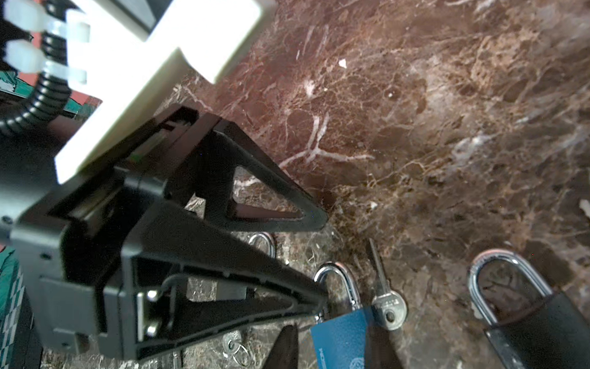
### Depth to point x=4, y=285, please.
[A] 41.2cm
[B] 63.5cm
B

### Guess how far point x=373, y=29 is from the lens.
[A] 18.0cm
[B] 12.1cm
A

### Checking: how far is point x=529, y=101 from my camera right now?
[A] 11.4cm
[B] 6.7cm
A

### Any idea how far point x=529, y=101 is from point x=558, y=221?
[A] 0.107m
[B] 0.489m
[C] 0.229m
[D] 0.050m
D

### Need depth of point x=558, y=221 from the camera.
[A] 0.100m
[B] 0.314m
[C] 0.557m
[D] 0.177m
A

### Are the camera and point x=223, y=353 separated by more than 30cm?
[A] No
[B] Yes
A

